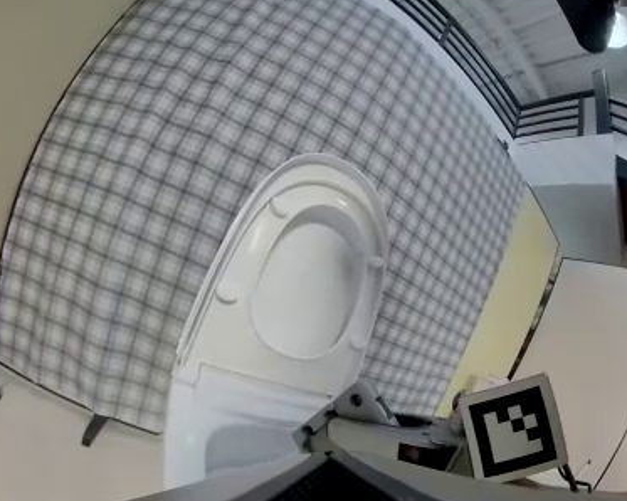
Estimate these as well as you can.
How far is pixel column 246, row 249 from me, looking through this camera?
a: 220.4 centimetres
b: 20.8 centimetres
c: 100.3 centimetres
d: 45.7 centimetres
d: 45.7 centimetres
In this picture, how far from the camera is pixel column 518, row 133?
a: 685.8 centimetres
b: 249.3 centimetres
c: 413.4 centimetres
b: 249.3 centimetres
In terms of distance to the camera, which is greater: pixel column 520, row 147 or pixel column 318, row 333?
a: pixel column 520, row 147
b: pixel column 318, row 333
a: pixel column 520, row 147
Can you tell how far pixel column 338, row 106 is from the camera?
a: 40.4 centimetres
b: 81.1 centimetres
b: 81.1 centimetres
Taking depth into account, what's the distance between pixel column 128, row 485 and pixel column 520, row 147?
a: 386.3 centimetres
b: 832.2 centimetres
a: 386.3 centimetres
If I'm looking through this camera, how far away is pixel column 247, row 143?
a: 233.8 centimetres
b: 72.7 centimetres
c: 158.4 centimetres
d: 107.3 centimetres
b: 72.7 centimetres
